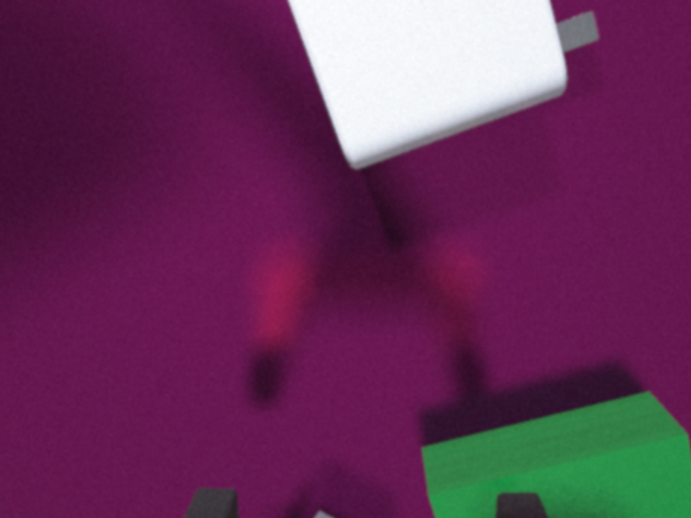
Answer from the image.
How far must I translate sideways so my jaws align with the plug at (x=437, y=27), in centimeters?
1.3 centimeters right

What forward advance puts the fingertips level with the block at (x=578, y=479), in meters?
0.011 meters

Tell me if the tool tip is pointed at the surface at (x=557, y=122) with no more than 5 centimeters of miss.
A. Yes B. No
B.

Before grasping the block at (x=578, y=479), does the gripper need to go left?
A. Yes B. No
B.

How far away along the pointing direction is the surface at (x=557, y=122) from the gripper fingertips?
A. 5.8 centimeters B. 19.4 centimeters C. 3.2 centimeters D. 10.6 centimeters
C.

